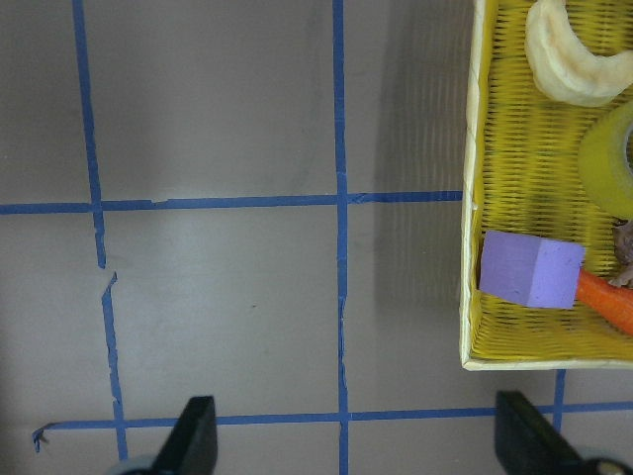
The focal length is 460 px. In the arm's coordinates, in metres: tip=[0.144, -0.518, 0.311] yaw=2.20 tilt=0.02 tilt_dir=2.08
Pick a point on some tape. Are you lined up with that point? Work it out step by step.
Tape: pixel (605, 172)
Where the gripper would land: (325, 259)
Gap right in the picture ≈ 0.246 m
Gap up in the picture ≈ 0.080 m
Picture right, in the arm's axes = (cos(yaw), sin(yaw)) = (cos(2.20), sin(2.20)) = (-0.589, 0.808)
Picture up, in the arm's axes = (-sin(yaw), cos(yaw)) = (-0.808, -0.589)
Move = gap right × picture right + gap up × picture up = 0.246 × (-0.589, 0.808) + 0.080 × (-0.808, -0.589) = (-0.210, 0.152) m
Goal = tip + move = (0.144, -0.518) + (-0.210, 0.152) = (-0.066, -0.366) m
Distance to move = √((-0.210)² + 0.152²) = 0.259 m
Lined up (within 0.02 m)? 0.259 ≥ 0.02, so no
